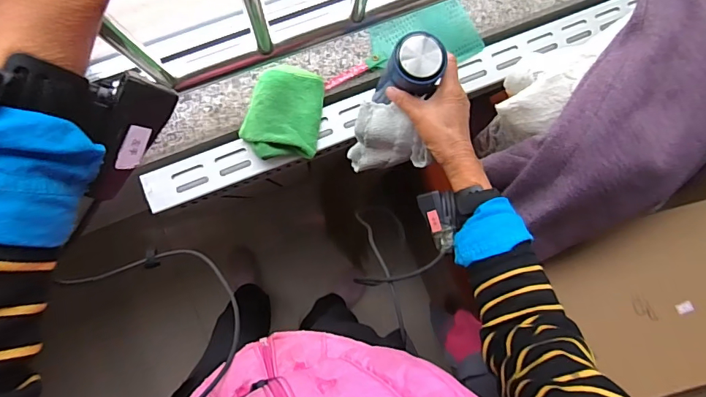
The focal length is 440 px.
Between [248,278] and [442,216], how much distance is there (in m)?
0.944

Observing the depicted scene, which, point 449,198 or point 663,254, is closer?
point 449,198

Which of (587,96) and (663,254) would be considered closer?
(587,96)

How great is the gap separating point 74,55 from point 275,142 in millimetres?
443

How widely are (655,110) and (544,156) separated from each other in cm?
12.7

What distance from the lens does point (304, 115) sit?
2.189 feet

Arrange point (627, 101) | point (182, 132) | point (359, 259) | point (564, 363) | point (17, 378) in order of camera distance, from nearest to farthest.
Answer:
point (17, 378) < point (564, 363) < point (627, 101) < point (182, 132) < point (359, 259)

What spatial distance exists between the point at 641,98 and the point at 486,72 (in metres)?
0.272

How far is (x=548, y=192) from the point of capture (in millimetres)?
526

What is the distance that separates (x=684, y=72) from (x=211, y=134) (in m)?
0.622

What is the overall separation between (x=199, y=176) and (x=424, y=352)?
86.8 centimetres

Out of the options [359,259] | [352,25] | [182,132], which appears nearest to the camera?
[352,25]

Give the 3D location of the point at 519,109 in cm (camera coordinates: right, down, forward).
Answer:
(20.5, -11.0, 53.5)

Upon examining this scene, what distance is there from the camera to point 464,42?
0.705 metres

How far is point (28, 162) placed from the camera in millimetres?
189

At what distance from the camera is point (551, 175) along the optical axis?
51.6 centimetres

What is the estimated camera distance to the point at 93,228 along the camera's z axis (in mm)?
1308

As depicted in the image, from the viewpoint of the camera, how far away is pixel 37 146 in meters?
0.186

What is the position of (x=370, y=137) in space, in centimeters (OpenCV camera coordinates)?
(2.2, -7.7, 55.4)

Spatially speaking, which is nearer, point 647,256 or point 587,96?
point 587,96

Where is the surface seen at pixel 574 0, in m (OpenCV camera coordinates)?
(0.386, -0.345, 0.743)

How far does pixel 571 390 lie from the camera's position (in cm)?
30.6

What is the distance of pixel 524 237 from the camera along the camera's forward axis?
455 mm
